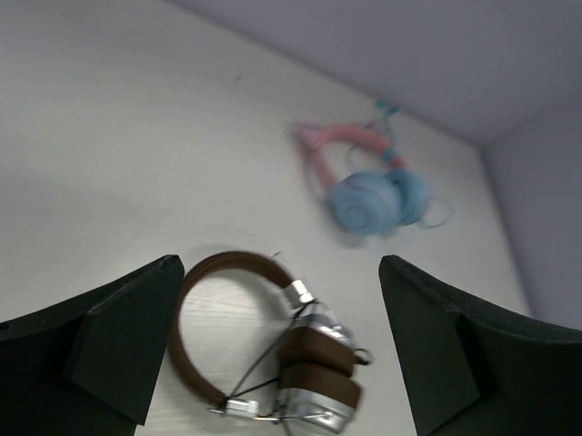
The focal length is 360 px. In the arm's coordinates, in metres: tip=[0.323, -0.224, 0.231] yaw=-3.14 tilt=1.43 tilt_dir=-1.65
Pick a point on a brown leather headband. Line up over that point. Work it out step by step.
Brown leather headband: pixel (253, 262)
Going straight down, the gripper lands at: (160, 346)
Error right in the image ≈ 0.075 m
Error up in the image ≈ 0.089 m
Image right, in the arm's axes = (cos(yaw), sin(yaw)) = (cos(-3.14), sin(-3.14)) = (-1.000, -0.002)
Image up, in the arm's axes = (-sin(yaw), cos(yaw)) = (0.002, -1.000)
Move = error right × image right + error up × image up = 0.075 × (-1.000, -0.002) + 0.089 × (0.002, -1.000) = (-0.075, -0.089) m
Goal = tip + move = (0.323, -0.224) + (-0.075, -0.089) = (0.248, -0.313) m
Distance to move = √((-0.075)² + (-0.089)²) = 0.116 m
Lined up to begin with (within 0.02 m)? 0.116 ≥ 0.02, so no
